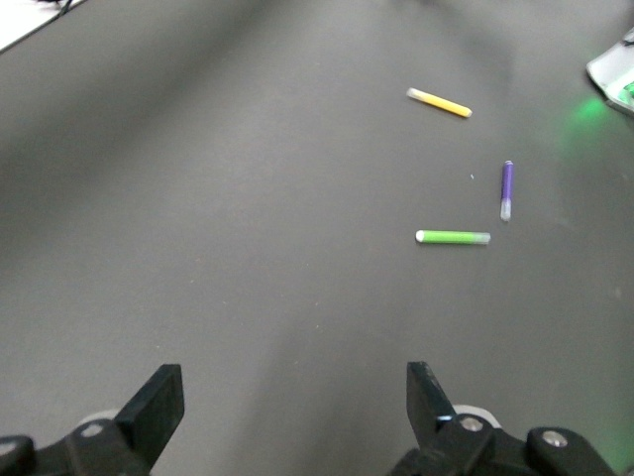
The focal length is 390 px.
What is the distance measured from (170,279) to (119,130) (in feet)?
0.721

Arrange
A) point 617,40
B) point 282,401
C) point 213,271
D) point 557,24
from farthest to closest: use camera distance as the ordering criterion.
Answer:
point 617,40 > point 557,24 > point 213,271 > point 282,401

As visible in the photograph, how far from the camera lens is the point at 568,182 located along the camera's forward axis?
0.758 metres

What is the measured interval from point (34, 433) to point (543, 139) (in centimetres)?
94.2

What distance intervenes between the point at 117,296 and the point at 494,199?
0.598 m

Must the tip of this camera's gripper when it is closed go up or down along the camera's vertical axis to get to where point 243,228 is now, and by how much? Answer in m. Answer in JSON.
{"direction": "up", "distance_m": 0.080}

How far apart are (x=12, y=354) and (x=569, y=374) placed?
0.685 metres

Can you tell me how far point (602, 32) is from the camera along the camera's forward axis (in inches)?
45.50

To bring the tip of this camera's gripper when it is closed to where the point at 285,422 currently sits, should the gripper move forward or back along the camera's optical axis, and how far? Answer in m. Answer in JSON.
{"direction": "forward", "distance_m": 0.244}

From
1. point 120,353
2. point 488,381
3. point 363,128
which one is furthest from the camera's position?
point 363,128

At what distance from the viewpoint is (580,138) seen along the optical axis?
2.783 feet

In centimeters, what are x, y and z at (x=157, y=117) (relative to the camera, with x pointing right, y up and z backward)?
(-22.5, 17.2, -52.7)

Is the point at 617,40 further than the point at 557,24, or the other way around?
the point at 617,40

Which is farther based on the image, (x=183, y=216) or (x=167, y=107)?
(x=167, y=107)

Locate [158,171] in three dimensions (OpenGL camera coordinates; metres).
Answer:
(-0.207, 0.092, -0.492)

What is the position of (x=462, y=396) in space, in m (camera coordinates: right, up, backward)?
(0.180, -0.195, -0.485)

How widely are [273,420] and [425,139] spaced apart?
0.520m

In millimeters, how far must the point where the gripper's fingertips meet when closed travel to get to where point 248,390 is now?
273

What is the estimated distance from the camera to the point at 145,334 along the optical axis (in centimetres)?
40.3

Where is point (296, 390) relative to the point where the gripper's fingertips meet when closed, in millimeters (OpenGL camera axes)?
(-16, -102, -262)

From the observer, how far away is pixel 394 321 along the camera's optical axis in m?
0.501

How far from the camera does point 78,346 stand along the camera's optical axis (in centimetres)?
37.9

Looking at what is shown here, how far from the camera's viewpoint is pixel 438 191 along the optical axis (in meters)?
0.632

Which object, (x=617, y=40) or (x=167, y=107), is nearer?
(x=167, y=107)

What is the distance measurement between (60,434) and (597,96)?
1.248 metres

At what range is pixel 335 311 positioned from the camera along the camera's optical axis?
48.2cm

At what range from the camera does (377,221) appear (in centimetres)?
56.6
